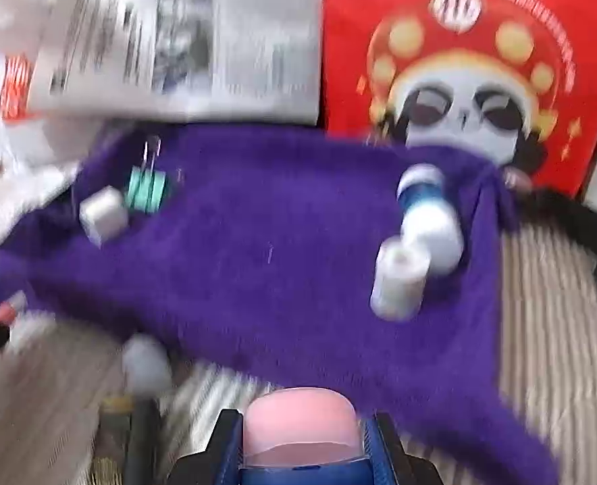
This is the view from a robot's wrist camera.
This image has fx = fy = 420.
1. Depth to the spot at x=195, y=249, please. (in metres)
Maybe 0.279 metres.
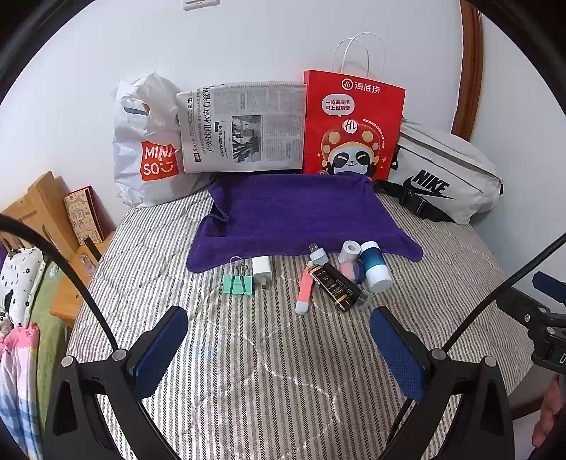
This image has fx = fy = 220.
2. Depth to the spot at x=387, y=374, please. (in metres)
Maybe 0.204 metres.
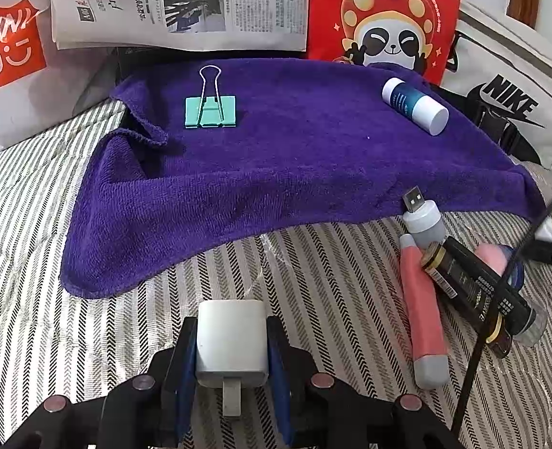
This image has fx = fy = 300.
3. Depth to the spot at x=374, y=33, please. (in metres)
Maybe 0.293 metres.
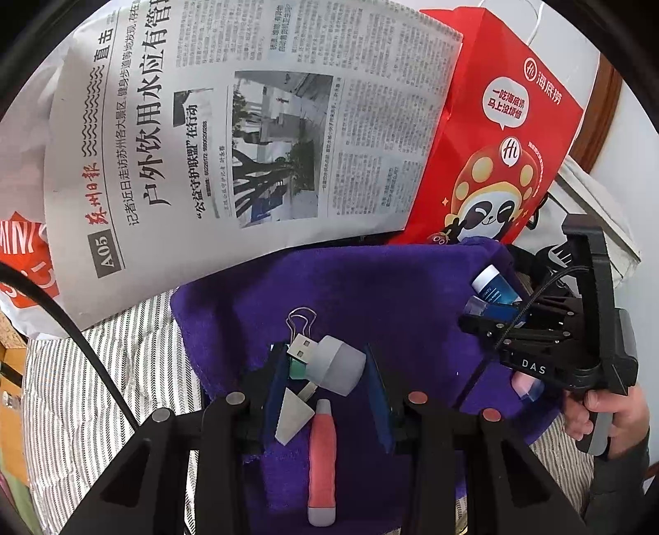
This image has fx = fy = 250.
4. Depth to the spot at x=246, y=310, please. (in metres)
Maybe 0.189 metres.
